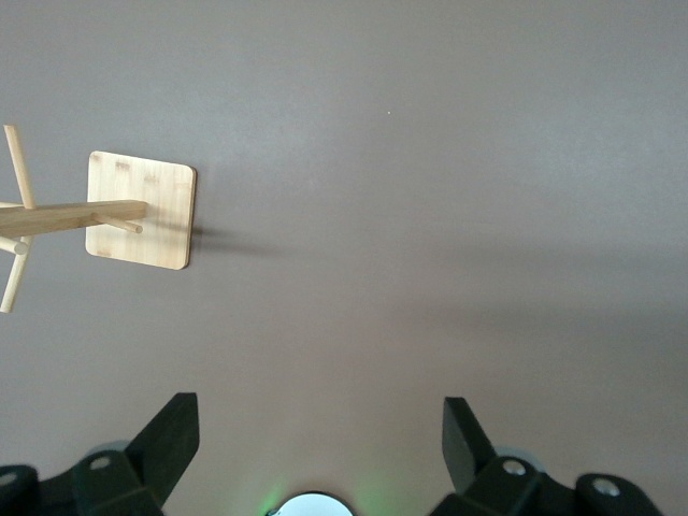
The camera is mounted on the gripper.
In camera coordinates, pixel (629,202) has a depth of 60 cm.
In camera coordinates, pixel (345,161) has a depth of 61 cm.
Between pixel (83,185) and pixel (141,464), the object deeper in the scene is pixel (83,185).
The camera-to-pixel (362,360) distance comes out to 66 cm.
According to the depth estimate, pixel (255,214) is 63 cm from the camera.
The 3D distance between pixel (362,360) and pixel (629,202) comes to 46 cm.
